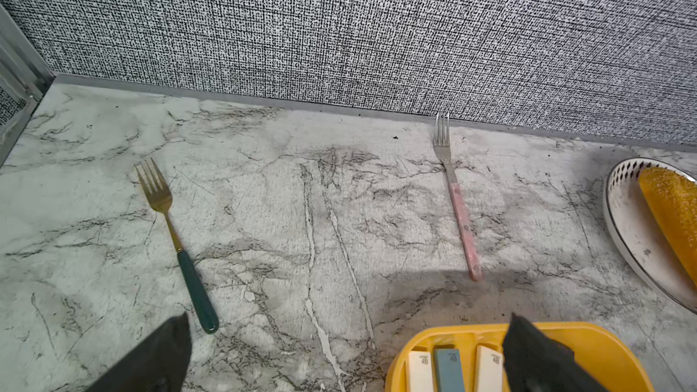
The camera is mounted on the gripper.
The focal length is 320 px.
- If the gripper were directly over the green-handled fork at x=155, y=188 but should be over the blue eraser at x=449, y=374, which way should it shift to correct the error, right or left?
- right
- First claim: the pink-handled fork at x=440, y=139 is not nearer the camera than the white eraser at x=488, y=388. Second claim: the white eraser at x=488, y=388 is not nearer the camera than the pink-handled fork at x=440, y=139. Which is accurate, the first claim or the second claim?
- the first claim
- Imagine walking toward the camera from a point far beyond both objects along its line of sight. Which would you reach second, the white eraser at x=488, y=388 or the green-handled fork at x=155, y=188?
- the white eraser
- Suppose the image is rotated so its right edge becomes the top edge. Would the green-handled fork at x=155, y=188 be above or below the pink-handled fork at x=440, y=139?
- below
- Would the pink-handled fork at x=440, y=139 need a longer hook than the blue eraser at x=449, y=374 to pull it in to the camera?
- yes
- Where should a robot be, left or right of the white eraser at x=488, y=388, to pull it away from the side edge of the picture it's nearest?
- left
